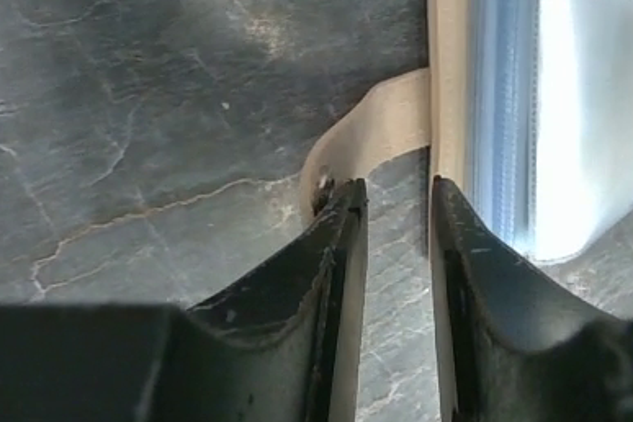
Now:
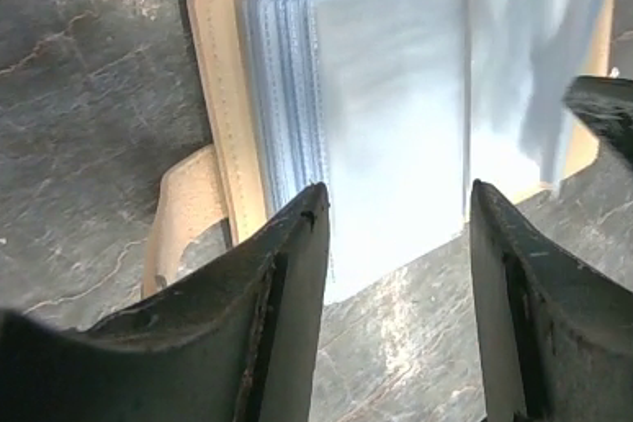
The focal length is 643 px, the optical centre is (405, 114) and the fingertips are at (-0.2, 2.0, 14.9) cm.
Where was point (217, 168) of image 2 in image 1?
[429, 94]
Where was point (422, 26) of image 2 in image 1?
out of view
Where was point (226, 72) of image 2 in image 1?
out of view
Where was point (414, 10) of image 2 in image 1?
out of view
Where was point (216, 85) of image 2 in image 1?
[441, 8]
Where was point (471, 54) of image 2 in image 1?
out of view
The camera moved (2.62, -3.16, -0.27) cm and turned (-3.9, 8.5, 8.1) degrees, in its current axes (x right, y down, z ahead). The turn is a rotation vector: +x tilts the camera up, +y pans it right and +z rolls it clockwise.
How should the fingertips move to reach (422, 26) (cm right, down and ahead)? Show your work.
In image 1: out of view, so can't triangulate
Depth by eye: about 18.0 cm
Right of the camera = (x - centre x) * depth / focal length = (422 - 405) * 18.0 / 643 = 0.5 cm
Down from the camera = (y - centre y) * depth / focal length = (26 - 114) * 18.0 / 643 = -2.5 cm
Offset = (right, down, depth) - fingertips = (0.5, -2.5, 18.0) - (-0.2, 2.0, 14.9) = (0.7, -4.5, 3.1) cm
Is that point where the fingertips would close? no
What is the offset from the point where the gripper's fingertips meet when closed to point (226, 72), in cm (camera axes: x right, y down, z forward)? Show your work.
In image 1: out of view, so can't triangulate
Depth by eye: about 15.3 cm
Right of the camera = (x - centre x) * depth / focal length = (226 - 405) * 15.3 / 643 = -4.3 cm
Down from the camera = (y - centre y) * depth / focal length = (72 - 114) * 15.3 / 643 = -1.0 cm
Offset = (right, down, depth) - fingertips = (-4.3, -1.0, 15.3) - (-0.2, 2.0, 14.9) = (-4.1, -3.0, 0.4) cm
Is that point where the fingertips would close? no
